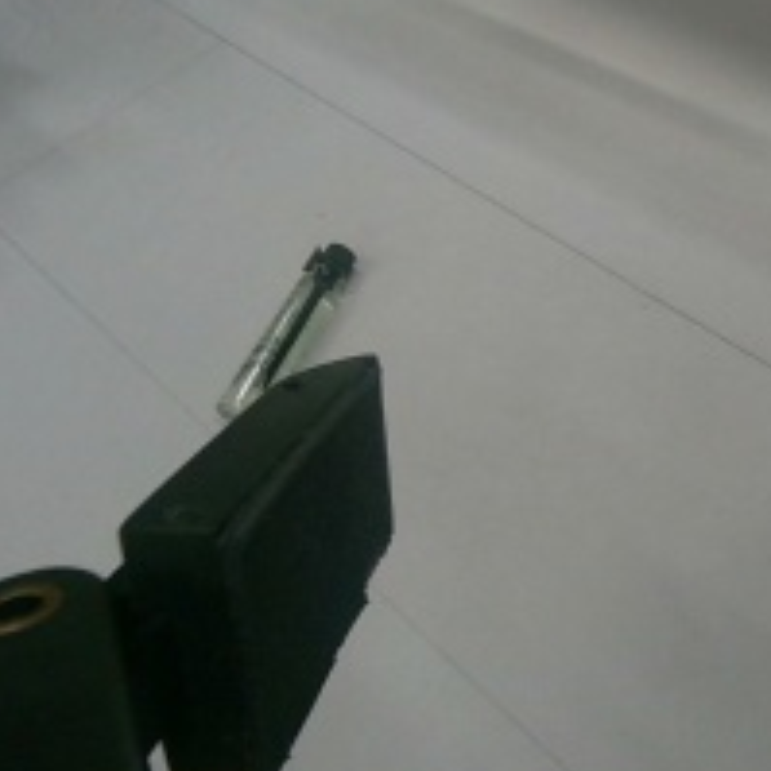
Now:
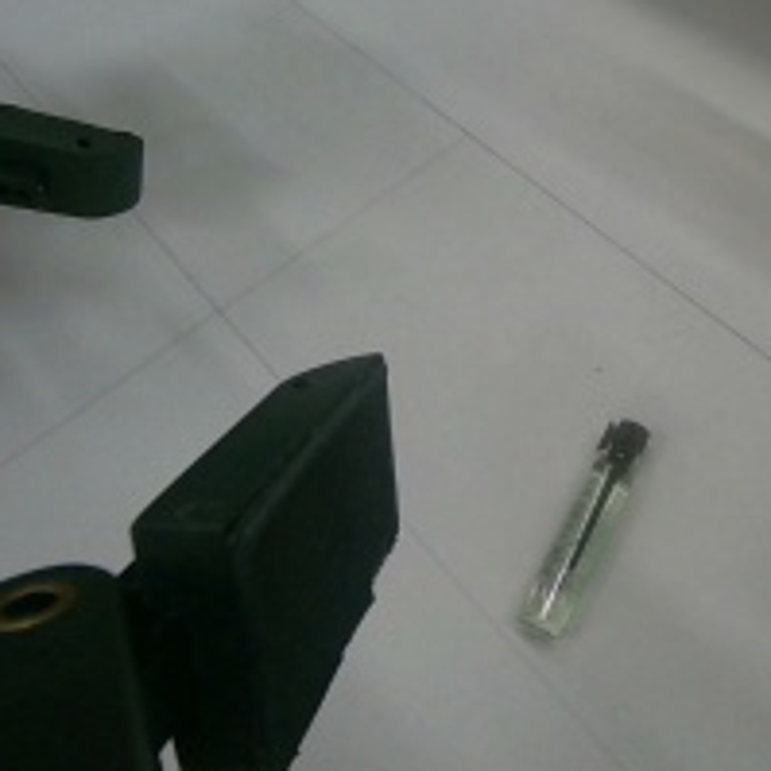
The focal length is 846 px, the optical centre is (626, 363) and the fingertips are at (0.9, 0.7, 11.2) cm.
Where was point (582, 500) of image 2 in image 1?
[284, 309]
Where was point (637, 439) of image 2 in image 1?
[342, 261]
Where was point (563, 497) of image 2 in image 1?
[270, 312]
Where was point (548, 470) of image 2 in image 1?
[263, 296]
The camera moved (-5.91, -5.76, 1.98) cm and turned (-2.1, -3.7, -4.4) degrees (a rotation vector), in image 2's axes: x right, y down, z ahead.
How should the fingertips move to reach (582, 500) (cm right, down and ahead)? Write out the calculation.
Match in image 1: (284, 309)
Lens distortion: small
With the camera's turn undone = (284, 309) rotated by (2.1, 3.7, 4.4) degrees = (351, 256)
Shift in y = 256 − 500 = -244 px
Pixels from centre = 256 − 363 = -107 px
Depth = (focal length × move down − pixels from centre × move ahead) / shift = (846 × (-5.76) − (-107) × 1.98) / (-244) = (-4872.96 − (-211.86)) / (-244) = -4661.1 / (-244) = 19.1 cm
Right of the camera = (x − centre x) × depth / focal length = (582 − 626) × 19.1 / 846 = -1.0 cm
Down from the camera = (y − centre y) × depth / focal length = (500 − 363) × 19.1 / 846 = 3.1 cm
From the fingertips = (right, down, depth) − fingertips = (-1.0, 3.1, 19.1) − (0.9, 0.7, 11.2) = (-1.9, 2.4, 7.9) cm
If I closed now, would that point be between the fingertips? no
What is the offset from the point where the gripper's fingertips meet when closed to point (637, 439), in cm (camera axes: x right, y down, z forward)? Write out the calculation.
Match in image 1: (342, 261)
Lens distortion: small
With the camera's turn undone = (342, 261) rotated by (2.1, 3.7, 4.4) degrees = (410, 212)
Shift in x = 410 − 637 = -227 px
Pixels from centre = 410 − 626 = -216 px
Depth = (focal length × move right − pixels from centre × move ahead) / shift = (846 × (-5.91) − (-216) × 1.98) / (-227) = (-4999.86 − (-427.68)) / (-227) = -4572.18 / (-227) = 20.1 cm
Right of the camera = (x − centre x) × depth / focal length = (637 − 626) × 20.1 / 846 = 0.3 cm
Down from the camera = (y − centre y) × depth / focal length = (439 − 363) × 20.1 / 846 = 1.8 cm
From the fingertips = (right, down, depth) − fingertips = (0.3, 1.8, 20.1) − (0.9, 0.7, 11.2) = (-0.6, 1.1, 8.9) cm
If I closed now, would that point be between the fingertips? no
